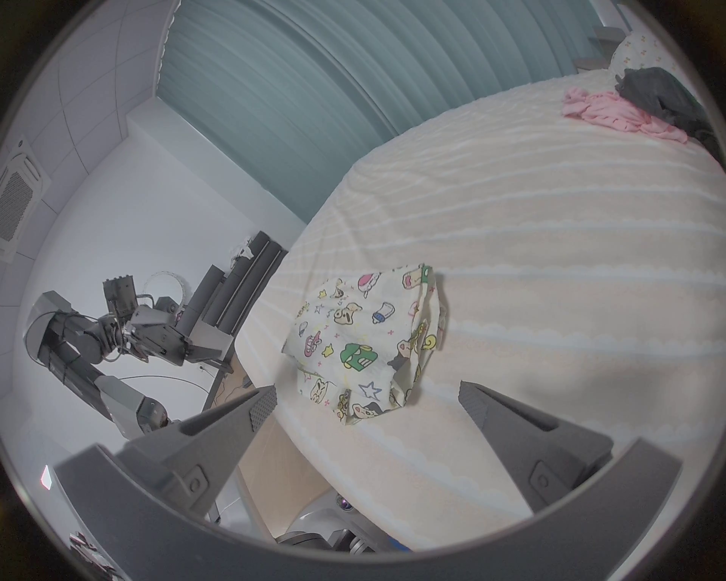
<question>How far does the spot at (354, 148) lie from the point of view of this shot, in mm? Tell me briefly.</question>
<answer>Maybe 1393 mm.</answer>
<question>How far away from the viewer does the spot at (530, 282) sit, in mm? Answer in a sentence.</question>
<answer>Its depth is about 178 mm.</answer>
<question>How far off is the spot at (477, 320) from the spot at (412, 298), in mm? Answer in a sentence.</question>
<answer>I get 81 mm.</answer>
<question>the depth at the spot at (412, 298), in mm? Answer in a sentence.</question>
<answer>Its depth is about 239 mm.</answer>
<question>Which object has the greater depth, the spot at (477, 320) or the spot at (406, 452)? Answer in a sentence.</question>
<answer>I think the spot at (477, 320).</answer>
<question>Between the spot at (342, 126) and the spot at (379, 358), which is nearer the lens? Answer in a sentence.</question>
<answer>That's the spot at (379, 358).</answer>
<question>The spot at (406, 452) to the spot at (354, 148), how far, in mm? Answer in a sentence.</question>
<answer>That's roughly 1818 mm.</answer>
